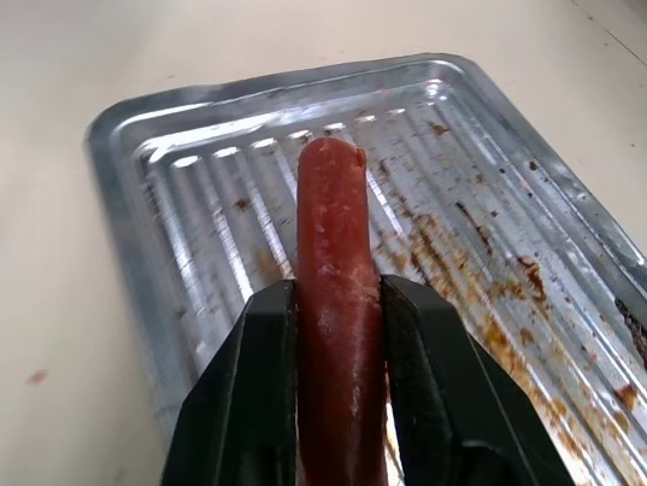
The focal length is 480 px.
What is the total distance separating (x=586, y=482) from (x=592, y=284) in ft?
0.202

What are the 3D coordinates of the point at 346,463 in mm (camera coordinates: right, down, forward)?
(4, 36, 76)

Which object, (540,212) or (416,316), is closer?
(416,316)

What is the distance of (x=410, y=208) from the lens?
0.544ft

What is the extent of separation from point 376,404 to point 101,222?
0.116 meters

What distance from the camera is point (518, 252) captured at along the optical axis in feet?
0.526

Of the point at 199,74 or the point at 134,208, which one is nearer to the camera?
the point at 134,208

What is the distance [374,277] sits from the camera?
0.093 meters

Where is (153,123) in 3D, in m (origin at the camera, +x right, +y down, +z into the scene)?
(-0.056, -0.040, 0.157)

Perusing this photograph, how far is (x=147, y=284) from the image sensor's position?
131mm

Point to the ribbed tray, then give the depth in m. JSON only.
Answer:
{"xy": [154, 158], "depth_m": 0.155}

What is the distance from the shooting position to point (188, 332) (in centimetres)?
12.8

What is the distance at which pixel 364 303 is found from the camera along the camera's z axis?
0.289 feet

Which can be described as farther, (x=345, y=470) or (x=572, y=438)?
(x=572, y=438)

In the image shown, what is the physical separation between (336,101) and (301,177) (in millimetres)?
87

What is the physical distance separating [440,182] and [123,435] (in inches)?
5.08

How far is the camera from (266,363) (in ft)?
0.224

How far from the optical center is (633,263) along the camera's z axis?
0.161 meters
